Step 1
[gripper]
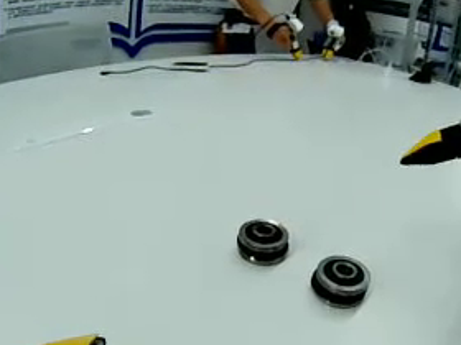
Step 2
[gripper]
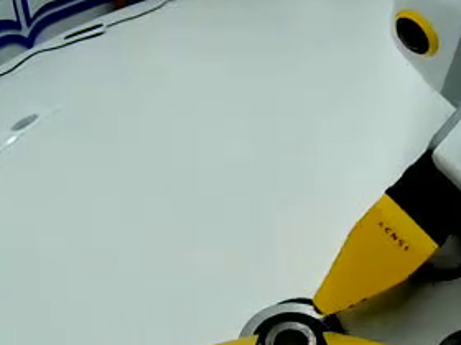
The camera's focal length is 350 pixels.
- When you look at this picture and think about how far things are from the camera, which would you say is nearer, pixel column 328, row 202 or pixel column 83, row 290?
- pixel column 83, row 290
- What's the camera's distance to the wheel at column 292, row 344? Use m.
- 0.124 meters
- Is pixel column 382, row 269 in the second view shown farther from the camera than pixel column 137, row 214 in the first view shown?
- nope
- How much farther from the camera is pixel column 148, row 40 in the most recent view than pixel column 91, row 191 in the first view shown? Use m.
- 0.250 meters
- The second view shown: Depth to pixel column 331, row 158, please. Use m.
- 0.241 meters
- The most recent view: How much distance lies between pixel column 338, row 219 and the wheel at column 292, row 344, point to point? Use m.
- 0.090 meters
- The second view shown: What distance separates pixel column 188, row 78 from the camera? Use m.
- 0.411 meters
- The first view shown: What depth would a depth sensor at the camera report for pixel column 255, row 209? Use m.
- 0.354 meters
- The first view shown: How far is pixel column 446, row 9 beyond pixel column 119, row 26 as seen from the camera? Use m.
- 0.486 meters
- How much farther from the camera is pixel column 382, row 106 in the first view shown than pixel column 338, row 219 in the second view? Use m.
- 0.628 meters
